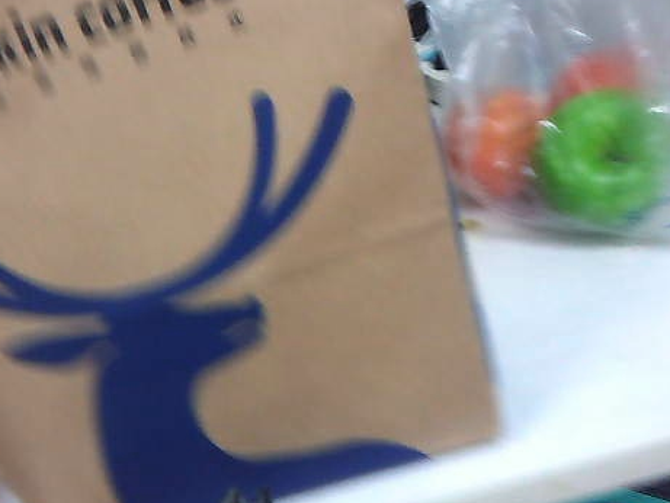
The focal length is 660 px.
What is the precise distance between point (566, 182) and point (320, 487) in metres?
0.224

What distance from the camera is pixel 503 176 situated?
0.433m

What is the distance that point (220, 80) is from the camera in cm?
21.8

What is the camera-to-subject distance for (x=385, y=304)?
10.28 inches

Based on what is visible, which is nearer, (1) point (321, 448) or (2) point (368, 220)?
(2) point (368, 220)

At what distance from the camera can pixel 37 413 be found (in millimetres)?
269

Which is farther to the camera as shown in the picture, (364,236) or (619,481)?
(619,481)

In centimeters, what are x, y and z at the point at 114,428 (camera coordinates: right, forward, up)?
(-9.2, 27.4, -7.4)

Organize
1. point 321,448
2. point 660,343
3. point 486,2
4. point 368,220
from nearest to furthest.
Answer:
point 368,220, point 321,448, point 660,343, point 486,2

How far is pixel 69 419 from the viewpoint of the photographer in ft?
0.888

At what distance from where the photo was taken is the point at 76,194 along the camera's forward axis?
231 millimetres

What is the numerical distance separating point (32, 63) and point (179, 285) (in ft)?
0.301

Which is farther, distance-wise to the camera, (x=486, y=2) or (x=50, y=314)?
(x=486, y=2)

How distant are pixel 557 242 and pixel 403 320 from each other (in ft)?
0.646

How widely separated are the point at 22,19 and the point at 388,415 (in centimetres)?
20.5

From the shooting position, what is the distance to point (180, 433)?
0.279m

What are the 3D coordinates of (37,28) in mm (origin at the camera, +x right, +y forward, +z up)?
(-95, 208, 71)

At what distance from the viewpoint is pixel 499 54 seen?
0.400 metres

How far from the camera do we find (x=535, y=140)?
412mm

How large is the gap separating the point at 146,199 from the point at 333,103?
0.245 ft

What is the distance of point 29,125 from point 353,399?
6.47 inches

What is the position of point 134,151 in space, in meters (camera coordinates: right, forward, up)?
(-0.069, 0.226, 0.034)

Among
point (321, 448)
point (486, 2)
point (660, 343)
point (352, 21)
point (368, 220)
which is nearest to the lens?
point (352, 21)
